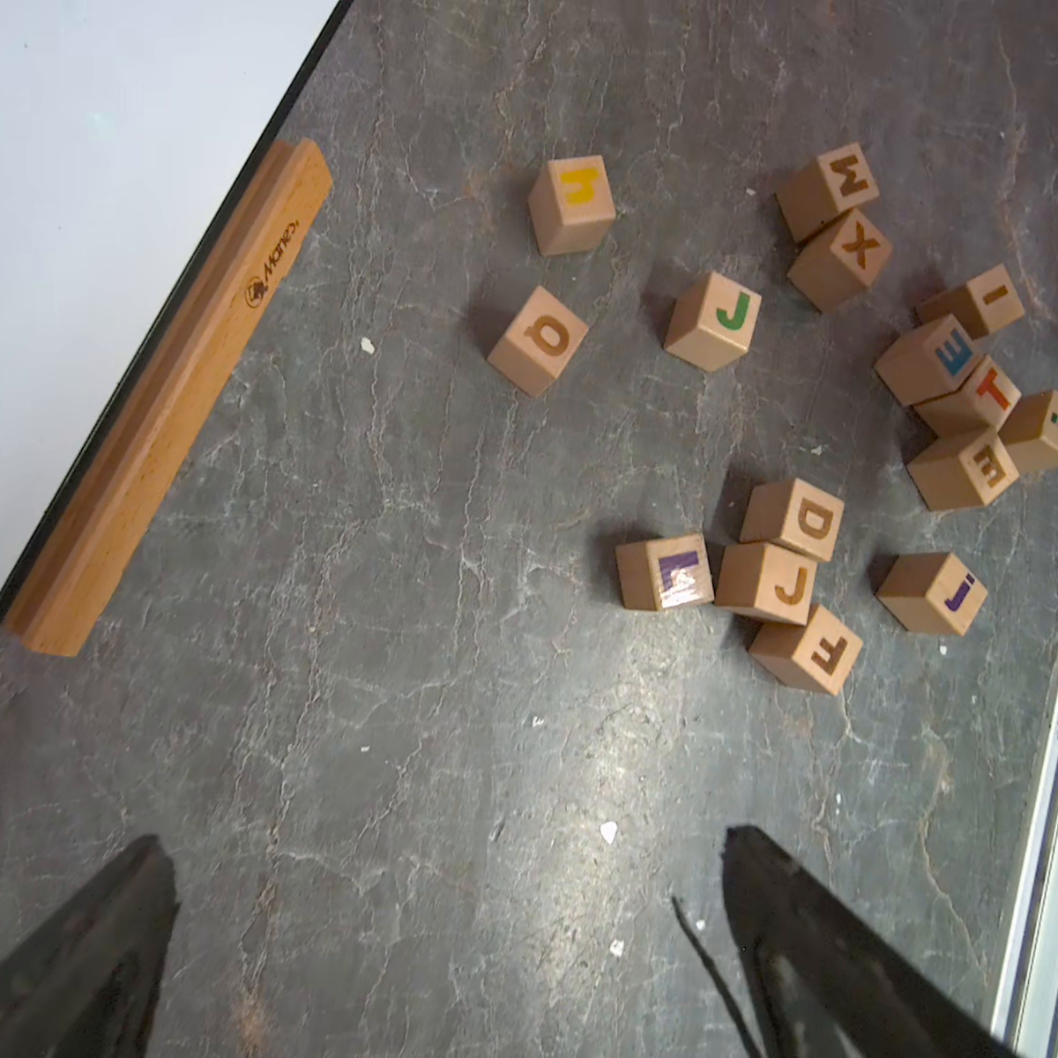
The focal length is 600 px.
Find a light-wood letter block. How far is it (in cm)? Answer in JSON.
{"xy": [539, 343], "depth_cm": 26.4}
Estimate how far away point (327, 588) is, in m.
0.264
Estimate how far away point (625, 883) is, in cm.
27.9
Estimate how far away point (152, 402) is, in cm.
20.0
